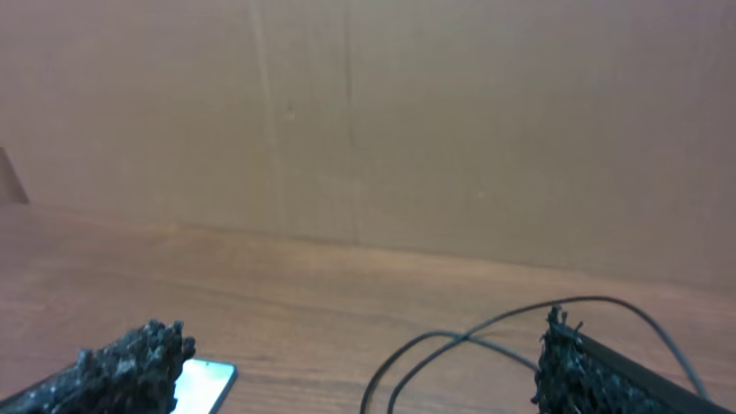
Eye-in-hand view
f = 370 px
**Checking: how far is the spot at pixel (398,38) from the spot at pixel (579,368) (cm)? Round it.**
49

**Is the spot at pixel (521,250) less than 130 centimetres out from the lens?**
yes

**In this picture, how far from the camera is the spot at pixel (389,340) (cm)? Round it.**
46

